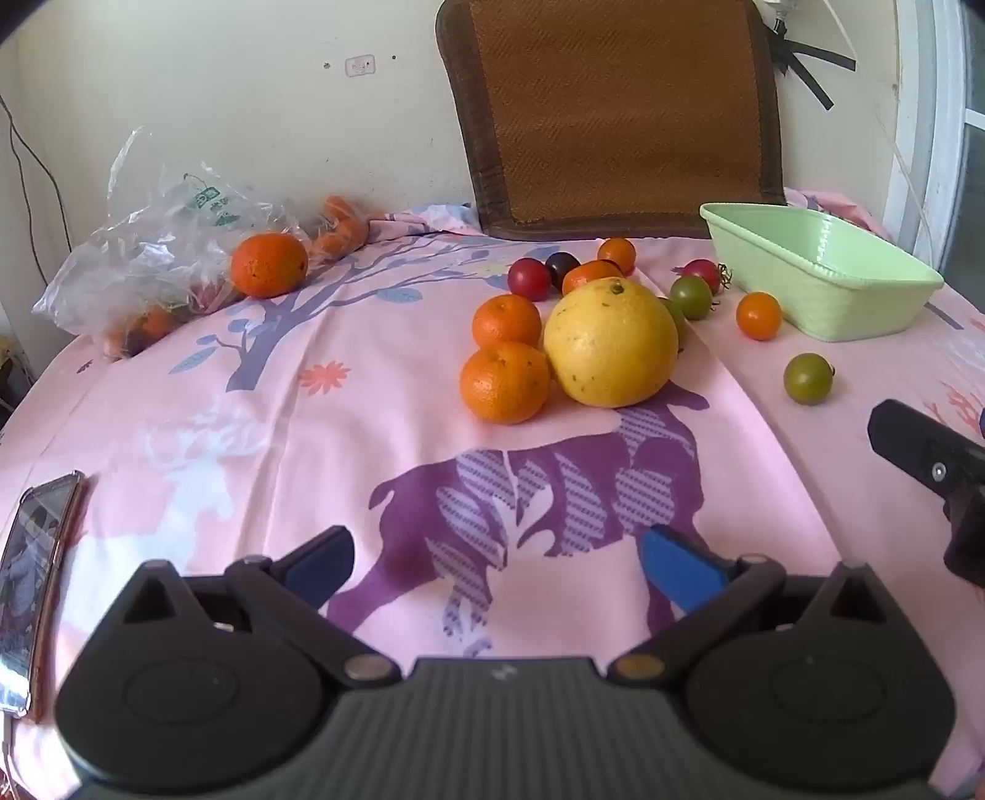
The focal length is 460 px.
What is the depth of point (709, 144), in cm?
42.5
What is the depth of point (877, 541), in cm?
14.0
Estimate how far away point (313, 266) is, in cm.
41.9
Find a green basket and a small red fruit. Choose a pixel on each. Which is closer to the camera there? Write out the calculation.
Green basket: at (839, 282), depth ≈ 20.3 cm
Small red fruit: at (528, 279), depth ≈ 29.4 cm
Depths: 20.3 < 29.4
Closer to the camera: green basket
